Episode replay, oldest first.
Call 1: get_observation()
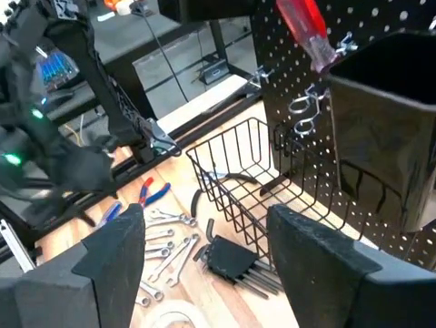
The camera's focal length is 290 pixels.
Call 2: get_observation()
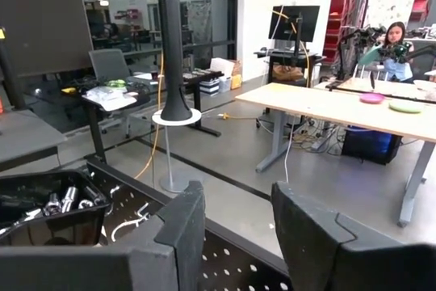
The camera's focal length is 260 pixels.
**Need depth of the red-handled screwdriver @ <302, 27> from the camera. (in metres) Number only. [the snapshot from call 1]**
0.242

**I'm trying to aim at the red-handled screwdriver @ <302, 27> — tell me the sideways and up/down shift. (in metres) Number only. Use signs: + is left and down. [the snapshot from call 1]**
-0.091, -0.078

